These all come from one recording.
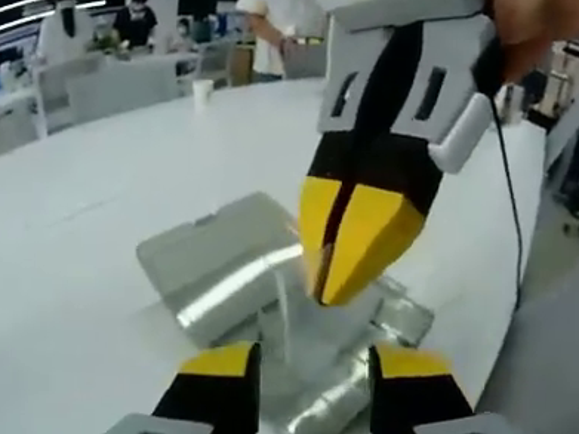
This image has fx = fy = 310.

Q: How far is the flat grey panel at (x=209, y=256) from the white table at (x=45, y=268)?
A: 26.6 centimetres
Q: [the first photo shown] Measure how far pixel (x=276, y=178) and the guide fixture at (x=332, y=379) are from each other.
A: 38.1 centimetres
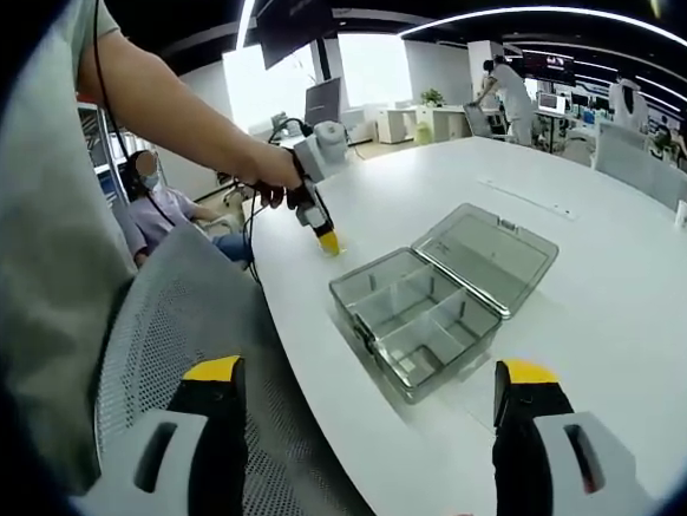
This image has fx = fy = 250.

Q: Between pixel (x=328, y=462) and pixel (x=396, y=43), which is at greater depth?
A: pixel (x=396, y=43)
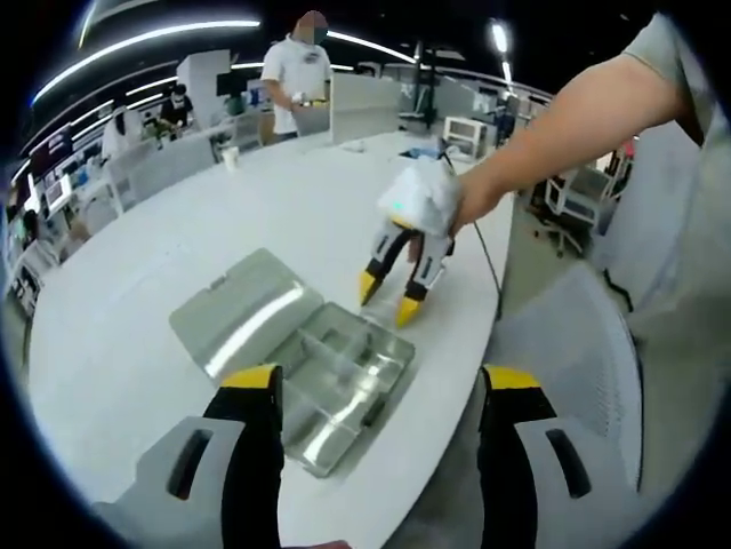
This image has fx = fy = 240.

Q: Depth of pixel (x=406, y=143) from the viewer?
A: 122.1 centimetres
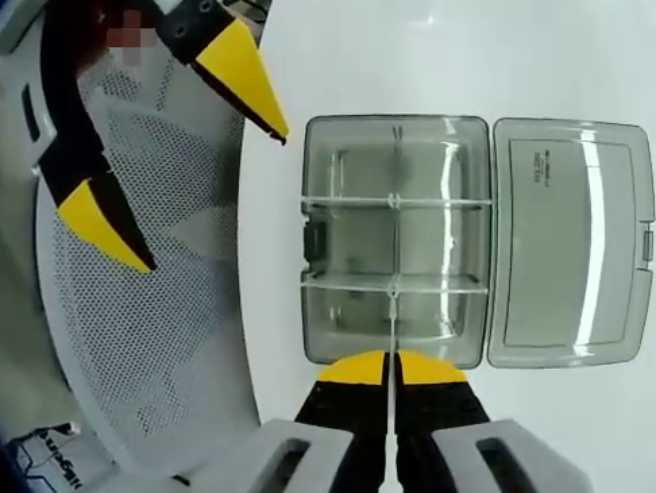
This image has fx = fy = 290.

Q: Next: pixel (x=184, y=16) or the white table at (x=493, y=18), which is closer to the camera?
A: pixel (x=184, y=16)
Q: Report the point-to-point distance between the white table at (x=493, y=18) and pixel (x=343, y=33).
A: 14.8 centimetres
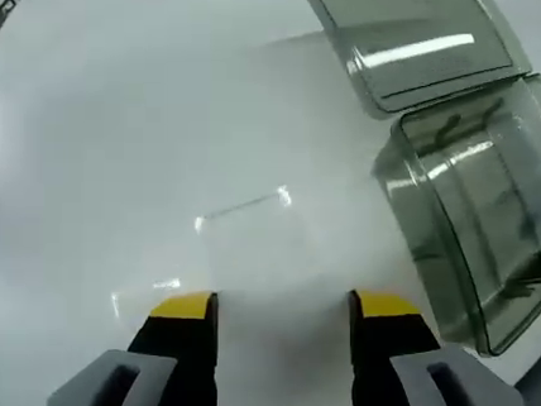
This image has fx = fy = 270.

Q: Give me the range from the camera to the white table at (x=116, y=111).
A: 17.1 centimetres
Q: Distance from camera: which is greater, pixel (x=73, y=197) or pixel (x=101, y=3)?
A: pixel (x=101, y=3)
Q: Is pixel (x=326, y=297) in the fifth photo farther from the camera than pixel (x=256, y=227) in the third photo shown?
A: no
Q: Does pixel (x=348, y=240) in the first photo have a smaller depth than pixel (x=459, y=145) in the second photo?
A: yes
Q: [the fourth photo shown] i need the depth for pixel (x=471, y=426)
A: 5.3 centimetres
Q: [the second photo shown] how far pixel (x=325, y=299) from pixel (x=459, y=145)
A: 98.5 centimetres
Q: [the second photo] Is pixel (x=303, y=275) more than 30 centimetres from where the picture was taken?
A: yes
